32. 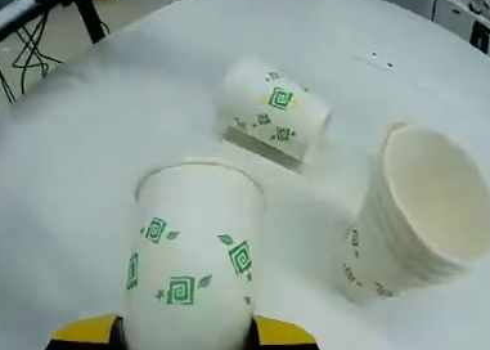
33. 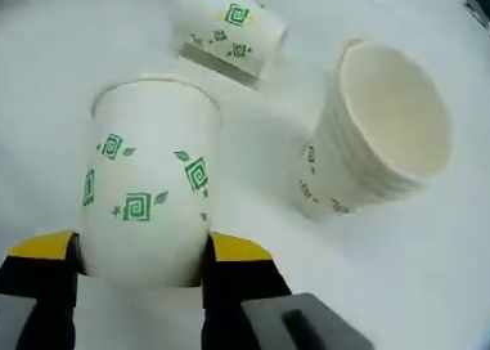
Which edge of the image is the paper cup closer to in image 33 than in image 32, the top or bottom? top
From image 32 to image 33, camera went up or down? down
